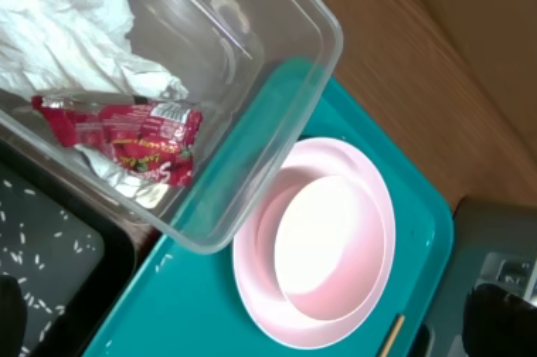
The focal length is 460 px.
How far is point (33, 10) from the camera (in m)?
0.271
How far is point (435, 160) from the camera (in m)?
0.535
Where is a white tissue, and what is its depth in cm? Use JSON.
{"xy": [33, 19], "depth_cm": 27.0}
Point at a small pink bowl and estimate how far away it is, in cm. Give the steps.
Location: (328, 245)
Endpoints: (299, 309), (361, 185)
Size in pixels = √((361 − 299)² + (309 − 185)²) = 139 px
Physical size ≈ 12.9 cm
Depth = focal length × physical size / size in pixels = 460 × 12.9 / 139 = 42.7 cm
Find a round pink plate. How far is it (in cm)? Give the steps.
Location: (322, 157)
Endpoints: (265, 332), (373, 166)
Size in pixels = √((373 − 265)² + (332 − 166)²) = 198 px
Physical size ≈ 18.4 cm
Depth = focal length × physical size / size in pixels = 460 × 18.4 / 198 = 42.7 cm
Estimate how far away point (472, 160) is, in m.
0.573
